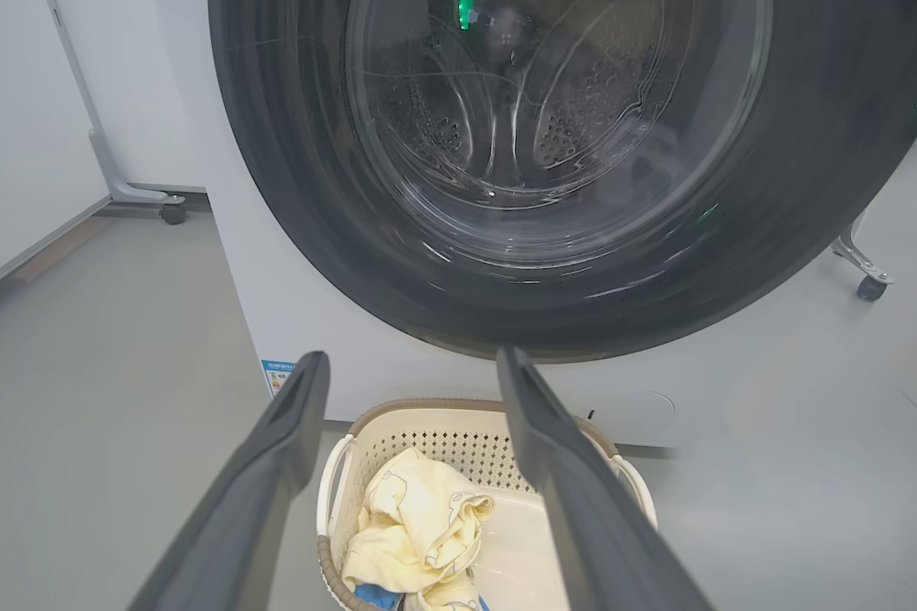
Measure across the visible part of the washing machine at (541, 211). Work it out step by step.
True size ≈ 55.3 cm
Edges: (214, 211), (861, 211)
Size in the image = 861 − 214 = 647 px
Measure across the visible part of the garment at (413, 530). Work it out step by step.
True size ≈ 12.9 cm
Edges: (360, 513), (478, 552)
Size in the image = √((478 − 360)² + (552 − 513)²) = 124 px
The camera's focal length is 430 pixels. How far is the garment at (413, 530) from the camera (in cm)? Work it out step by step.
Depth = focal length × true size / size in the image = 430 × 12.9 / 124 = 44.7 cm
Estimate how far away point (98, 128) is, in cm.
107.5
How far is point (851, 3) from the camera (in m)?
0.244
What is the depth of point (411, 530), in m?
0.424
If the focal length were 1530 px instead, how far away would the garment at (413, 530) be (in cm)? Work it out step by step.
Depth = focal length × true size / size in the image = 1530 × 12.9 / 124 = 159.2 cm
